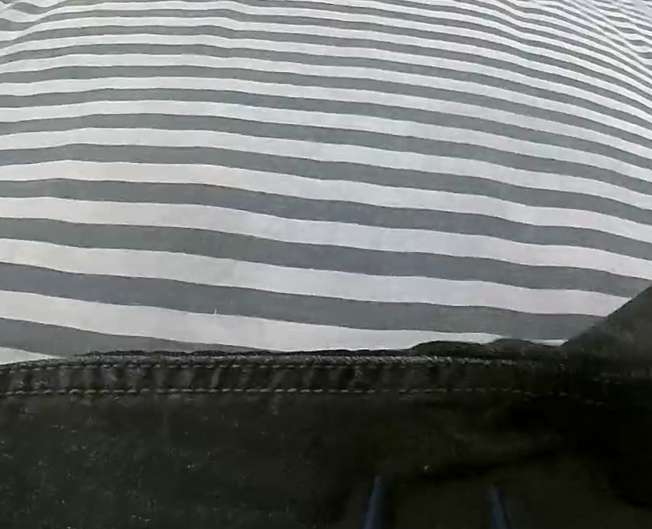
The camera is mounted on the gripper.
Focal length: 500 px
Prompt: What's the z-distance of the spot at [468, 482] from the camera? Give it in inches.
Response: approx. 4.1 inches

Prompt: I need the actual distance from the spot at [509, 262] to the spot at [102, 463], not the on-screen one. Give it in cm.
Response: approx. 12.6 centimeters

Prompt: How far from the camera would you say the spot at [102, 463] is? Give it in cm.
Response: approx. 9.6 centimeters

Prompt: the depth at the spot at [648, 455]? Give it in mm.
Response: approx. 98 millimeters

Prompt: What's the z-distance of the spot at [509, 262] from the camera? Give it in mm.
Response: approx. 147 millimeters

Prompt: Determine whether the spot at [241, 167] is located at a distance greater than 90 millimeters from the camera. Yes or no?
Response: yes

